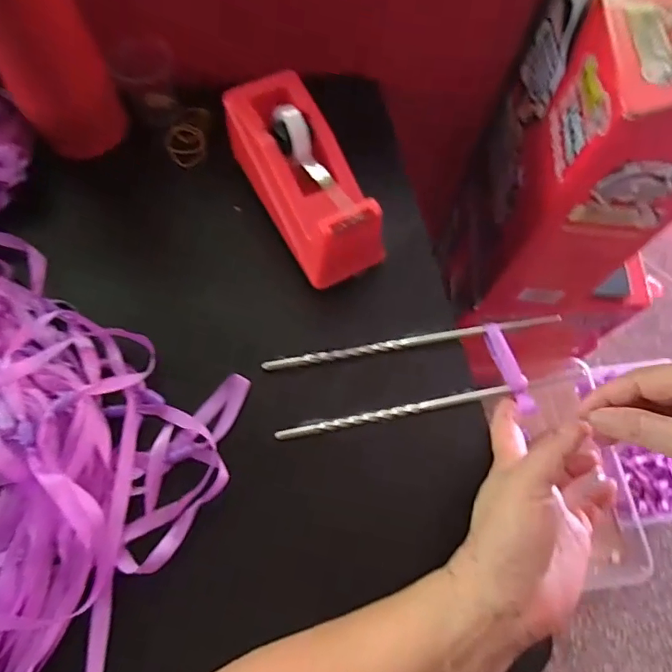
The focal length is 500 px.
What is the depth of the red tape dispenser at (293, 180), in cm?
36.6
